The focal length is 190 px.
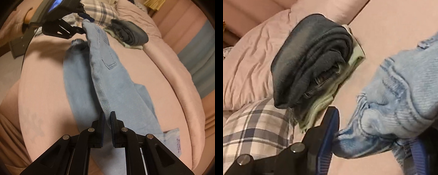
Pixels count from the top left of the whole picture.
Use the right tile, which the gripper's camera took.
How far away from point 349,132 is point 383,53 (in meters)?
0.23

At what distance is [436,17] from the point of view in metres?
0.22

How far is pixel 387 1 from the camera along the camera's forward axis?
37.8 cm

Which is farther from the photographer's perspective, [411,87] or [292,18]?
[292,18]

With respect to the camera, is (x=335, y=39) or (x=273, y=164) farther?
(x=335, y=39)

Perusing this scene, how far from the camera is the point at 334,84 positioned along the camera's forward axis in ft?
1.11

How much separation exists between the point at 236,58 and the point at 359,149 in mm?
746

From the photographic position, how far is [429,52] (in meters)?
0.08

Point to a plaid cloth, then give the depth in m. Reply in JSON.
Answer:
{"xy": [249, 134], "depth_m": 0.397}

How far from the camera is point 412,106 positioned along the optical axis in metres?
0.07

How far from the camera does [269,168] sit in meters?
0.08

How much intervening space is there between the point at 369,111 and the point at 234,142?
40.4 centimetres

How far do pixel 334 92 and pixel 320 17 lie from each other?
0.15m

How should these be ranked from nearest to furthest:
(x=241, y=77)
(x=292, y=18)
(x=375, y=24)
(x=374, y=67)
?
(x=374, y=67), (x=375, y=24), (x=241, y=77), (x=292, y=18)

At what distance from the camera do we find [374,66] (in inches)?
12.03

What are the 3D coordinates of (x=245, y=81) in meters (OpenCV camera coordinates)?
(-0.305, -0.013, 0.619)

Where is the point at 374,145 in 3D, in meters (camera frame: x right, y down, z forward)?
(0.023, 0.032, 0.098)

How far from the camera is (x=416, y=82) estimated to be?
76mm
